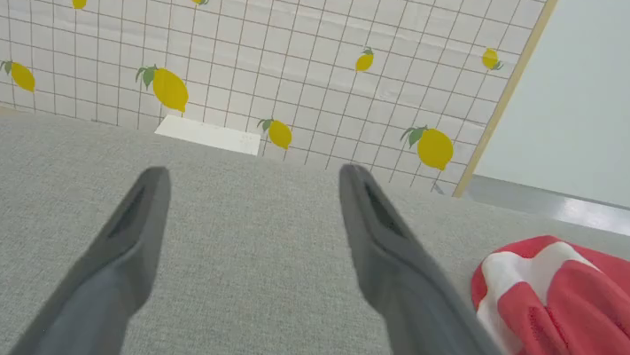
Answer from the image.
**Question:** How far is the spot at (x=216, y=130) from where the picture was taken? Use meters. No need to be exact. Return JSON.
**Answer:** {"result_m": 0.93}

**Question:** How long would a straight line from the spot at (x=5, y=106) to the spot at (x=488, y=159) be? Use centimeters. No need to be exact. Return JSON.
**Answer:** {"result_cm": 120}

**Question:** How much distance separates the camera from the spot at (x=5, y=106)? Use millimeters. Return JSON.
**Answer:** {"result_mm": 890}

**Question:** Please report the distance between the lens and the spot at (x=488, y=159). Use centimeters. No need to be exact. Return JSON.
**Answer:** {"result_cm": 122}

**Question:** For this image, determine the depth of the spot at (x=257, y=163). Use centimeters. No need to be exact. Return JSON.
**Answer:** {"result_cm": 43}

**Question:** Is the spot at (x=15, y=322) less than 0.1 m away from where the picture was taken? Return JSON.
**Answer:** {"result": false}

